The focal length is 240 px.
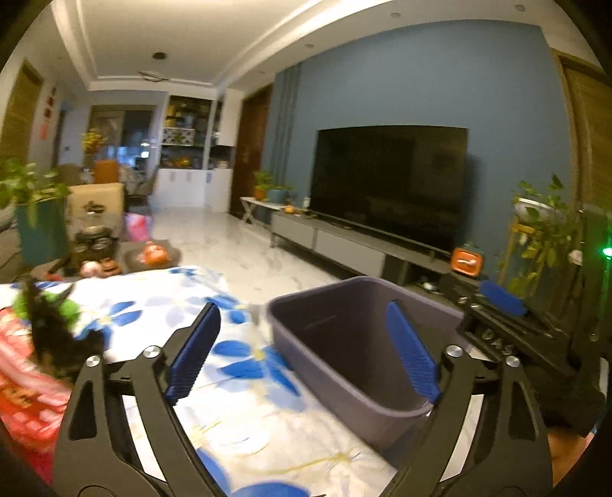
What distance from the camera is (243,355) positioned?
0.691 ft

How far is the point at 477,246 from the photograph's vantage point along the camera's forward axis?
1.237 m

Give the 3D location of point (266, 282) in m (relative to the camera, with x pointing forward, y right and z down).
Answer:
(1.662, -0.274, 0.269)

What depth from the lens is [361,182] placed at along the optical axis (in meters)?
1.795

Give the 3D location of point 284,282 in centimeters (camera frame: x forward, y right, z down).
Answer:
(169.0, -14.5, 27.1)

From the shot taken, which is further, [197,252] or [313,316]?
[197,252]

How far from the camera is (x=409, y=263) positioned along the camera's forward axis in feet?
4.269

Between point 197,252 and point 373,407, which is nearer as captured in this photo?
point 373,407

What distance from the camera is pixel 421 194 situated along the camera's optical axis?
141.2 centimetres

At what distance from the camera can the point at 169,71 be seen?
268.2 centimetres

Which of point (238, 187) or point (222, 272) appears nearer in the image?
point (222, 272)

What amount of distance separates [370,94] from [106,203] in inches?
96.38

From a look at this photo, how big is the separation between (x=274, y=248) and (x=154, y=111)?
12.578 feet

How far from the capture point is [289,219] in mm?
2157

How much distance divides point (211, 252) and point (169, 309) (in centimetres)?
196.7

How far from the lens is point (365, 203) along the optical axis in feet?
5.857

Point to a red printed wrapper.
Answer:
(27, 386)

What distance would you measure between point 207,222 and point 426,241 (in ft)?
9.467
